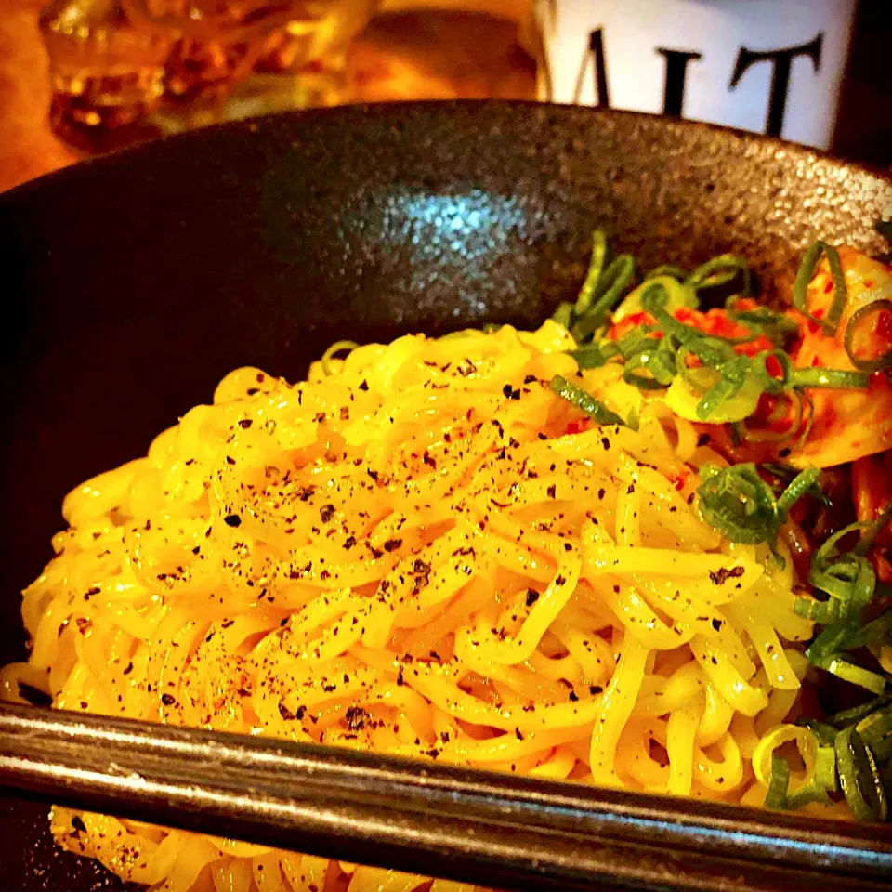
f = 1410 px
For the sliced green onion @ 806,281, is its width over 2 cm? No
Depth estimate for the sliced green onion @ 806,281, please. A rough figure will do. 23 cm
